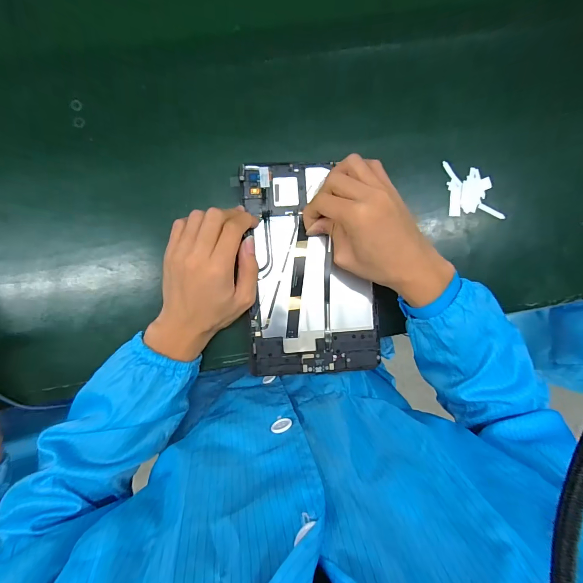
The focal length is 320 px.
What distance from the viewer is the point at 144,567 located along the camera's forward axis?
7.43 inches

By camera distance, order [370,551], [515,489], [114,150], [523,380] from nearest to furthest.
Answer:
[370,551] < [515,489] < [523,380] < [114,150]

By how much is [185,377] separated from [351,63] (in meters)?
0.420

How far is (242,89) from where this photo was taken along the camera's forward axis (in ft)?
1.286

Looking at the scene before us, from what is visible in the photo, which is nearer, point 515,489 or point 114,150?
point 515,489

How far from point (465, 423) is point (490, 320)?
0.423 ft

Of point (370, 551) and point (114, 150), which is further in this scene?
point (114, 150)

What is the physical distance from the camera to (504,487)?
243 millimetres

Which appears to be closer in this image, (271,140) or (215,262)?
(215,262)

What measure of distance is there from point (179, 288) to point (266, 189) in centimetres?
14.8

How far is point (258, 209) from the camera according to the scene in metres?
0.368

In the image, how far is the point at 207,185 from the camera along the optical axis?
0.392 meters

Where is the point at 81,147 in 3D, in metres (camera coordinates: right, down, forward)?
(-0.244, -0.167, 0.375)

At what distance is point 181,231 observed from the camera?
0.331 meters

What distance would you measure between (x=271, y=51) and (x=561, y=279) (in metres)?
0.464

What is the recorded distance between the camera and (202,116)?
1.263 feet

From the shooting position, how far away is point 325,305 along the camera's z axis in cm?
37.8

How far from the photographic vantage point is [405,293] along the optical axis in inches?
12.89

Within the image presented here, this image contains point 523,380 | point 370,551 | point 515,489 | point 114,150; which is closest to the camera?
point 370,551

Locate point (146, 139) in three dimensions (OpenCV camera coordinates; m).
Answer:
(-0.169, -0.177, 0.378)

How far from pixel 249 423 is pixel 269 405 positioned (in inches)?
1.43

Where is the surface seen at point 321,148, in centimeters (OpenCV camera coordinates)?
(3.7, -18.1, 41.2)

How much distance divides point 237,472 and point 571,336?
0.732m
